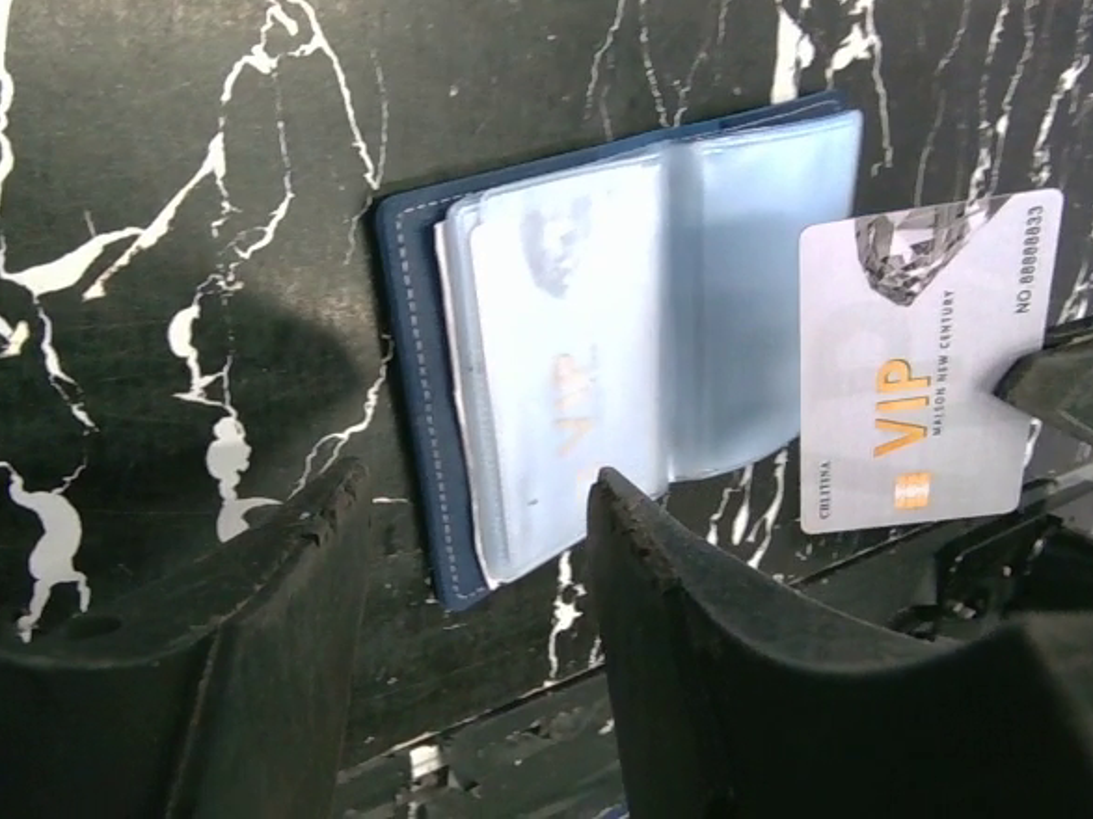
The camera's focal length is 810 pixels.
Q1. Which way, leftward or rightward in the camera's view, must the pale credit card at (928, 278) be slid to knock into the wallet?
a) rightward b) leftward
A1. b) leftward

Q2. If I put my fingers on the right side of the pale credit card at (928, 278), from the camera's view, are they between the pale credit card at (928, 278) and the wallet?
a) no b) yes
A2. a) no

